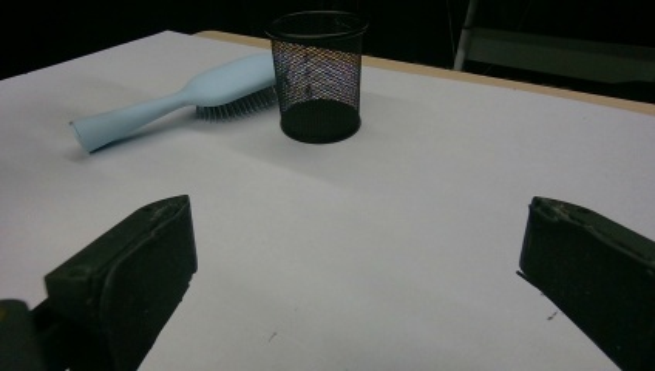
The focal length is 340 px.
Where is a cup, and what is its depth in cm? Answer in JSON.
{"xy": [314, 37], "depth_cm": 25.6}
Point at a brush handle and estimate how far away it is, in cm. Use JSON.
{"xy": [102, 127], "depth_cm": 30.6}
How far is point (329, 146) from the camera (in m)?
0.32
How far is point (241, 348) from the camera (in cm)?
17.4
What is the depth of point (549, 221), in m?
0.08
